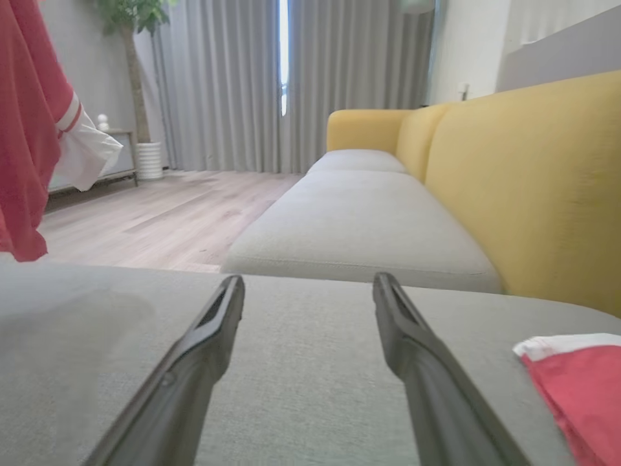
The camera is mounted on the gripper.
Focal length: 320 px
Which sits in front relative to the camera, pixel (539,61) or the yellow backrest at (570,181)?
The yellow backrest at (570,181).
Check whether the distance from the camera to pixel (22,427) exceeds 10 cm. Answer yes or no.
yes
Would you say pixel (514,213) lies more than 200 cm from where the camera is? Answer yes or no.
no
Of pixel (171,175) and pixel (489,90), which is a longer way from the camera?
The more distant is pixel (171,175).
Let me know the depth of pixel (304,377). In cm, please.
Looks like 25.9 cm.
